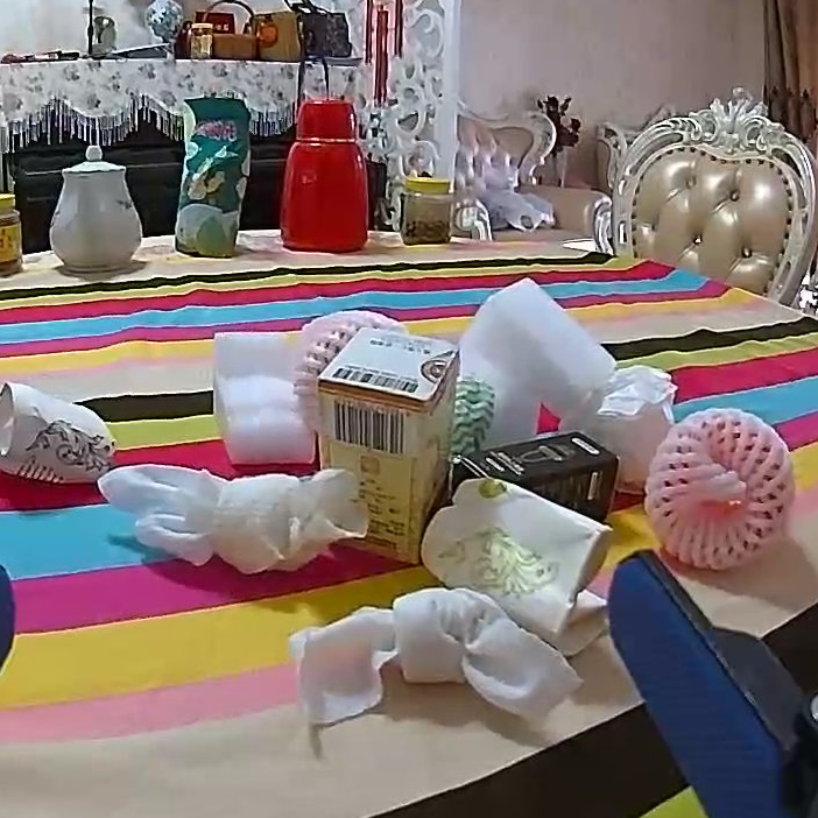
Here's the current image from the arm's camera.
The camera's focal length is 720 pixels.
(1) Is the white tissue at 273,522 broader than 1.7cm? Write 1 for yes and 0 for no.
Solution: 1
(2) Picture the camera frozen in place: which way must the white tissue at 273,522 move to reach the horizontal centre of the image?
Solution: right
